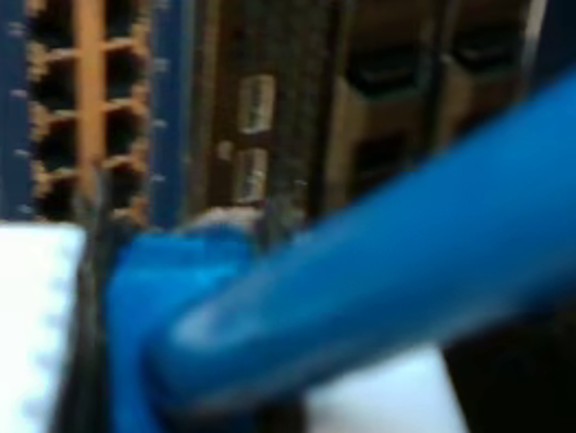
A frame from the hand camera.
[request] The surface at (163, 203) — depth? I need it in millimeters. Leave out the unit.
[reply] 286
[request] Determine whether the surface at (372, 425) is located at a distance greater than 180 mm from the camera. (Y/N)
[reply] N
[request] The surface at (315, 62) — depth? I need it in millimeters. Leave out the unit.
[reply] 283
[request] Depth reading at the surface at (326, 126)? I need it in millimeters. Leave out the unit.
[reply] 292
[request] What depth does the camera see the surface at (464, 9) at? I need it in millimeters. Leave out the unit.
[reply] 293
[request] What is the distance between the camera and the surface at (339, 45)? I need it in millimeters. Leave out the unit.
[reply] 283
